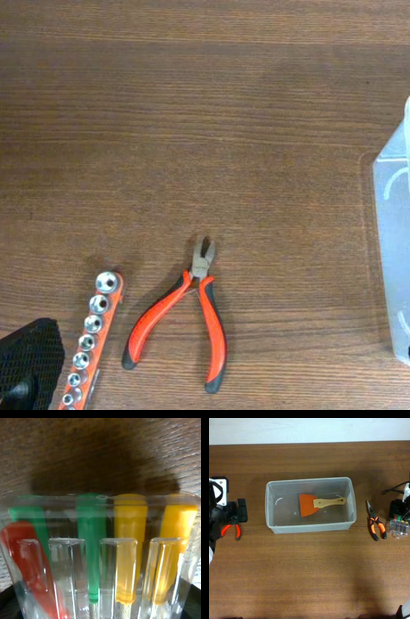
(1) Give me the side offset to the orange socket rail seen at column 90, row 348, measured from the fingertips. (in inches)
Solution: 4.2 left
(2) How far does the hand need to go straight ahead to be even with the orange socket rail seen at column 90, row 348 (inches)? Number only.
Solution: 4.7
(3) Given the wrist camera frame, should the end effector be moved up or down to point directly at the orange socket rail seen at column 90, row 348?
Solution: down
